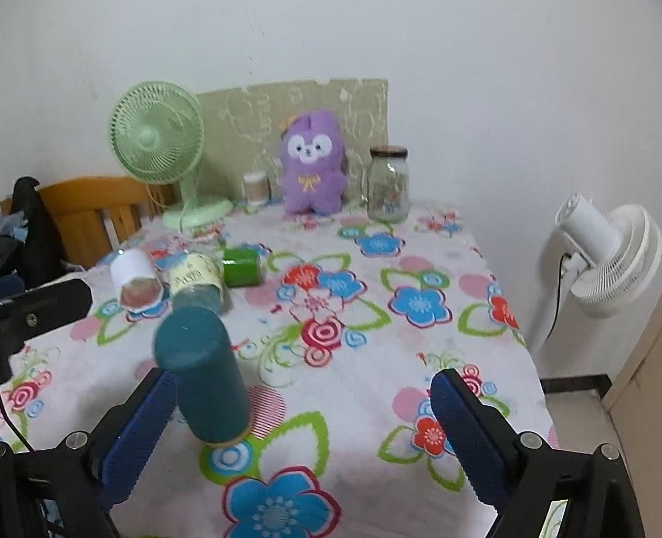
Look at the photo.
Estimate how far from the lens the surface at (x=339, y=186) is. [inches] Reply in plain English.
The surface at (x=339, y=186) sits 26 inches from the camera.
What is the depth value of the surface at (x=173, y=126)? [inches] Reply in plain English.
Seen from the camera, the surface at (x=173, y=126) lies at a depth of 20 inches.
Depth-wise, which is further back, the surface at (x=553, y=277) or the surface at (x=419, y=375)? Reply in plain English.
Checking the surface at (x=553, y=277) against the surface at (x=419, y=375), the farther from the camera turns out to be the surface at (x=553, y=277).
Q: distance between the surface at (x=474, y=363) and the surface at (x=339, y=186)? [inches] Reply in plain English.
The surface at (x=339, y=186) lies at a distance from the surface at (x=474, y=363) of about 18 inches.
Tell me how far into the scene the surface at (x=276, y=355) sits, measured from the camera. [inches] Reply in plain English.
The estimated depth of the surface at (x=276, y=355) from the camera is 13 inches.
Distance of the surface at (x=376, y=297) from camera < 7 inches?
No.
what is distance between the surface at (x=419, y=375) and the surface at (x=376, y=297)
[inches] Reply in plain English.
The vector from the surface at (x=419, y=375) to the surface at (x=376, y=297) has a length of 5 inches.
